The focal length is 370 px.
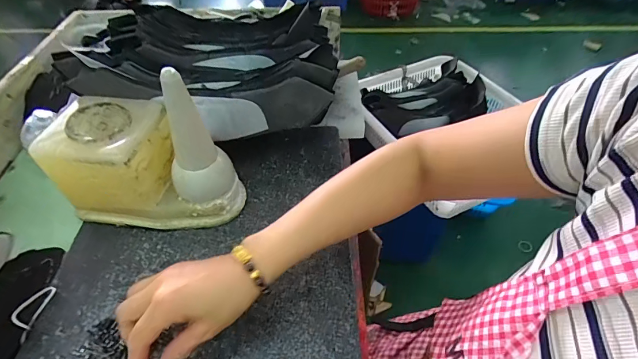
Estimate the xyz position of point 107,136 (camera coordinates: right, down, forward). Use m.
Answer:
(-0.226, -0.046, 0.394)

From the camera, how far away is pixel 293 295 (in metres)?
0.40

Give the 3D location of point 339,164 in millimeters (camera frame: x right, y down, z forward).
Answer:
(29, -22, 530)

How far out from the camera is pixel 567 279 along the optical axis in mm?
225

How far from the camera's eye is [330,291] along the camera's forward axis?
0.40 meters

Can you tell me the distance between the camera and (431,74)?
0.98 metres

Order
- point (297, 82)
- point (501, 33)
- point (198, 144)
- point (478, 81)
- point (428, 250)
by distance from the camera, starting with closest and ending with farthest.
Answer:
point (198, 144) < point (297, 82) < point (478, 81) < point (428, 250) < point (501, 33)

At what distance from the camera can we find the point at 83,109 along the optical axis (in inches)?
16.59

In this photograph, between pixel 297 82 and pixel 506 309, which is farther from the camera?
pixel 297 82

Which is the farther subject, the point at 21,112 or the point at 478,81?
the point at 478,81

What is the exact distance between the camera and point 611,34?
5.297 ft

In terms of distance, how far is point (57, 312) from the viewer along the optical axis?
38.9 centimetres

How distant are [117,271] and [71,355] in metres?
0.09

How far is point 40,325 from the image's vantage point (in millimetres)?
378

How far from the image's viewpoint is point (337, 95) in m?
0.63

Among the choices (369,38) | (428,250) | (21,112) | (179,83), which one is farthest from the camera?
(369,38)

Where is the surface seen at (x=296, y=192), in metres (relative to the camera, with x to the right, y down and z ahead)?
(-0.030, 0.018, 0.492)

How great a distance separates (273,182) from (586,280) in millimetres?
370

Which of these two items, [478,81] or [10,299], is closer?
[10,299]

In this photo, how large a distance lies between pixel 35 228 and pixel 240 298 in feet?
1.21

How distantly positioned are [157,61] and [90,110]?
128 mm

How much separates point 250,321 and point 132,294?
0.12m

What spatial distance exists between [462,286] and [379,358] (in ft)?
3.09
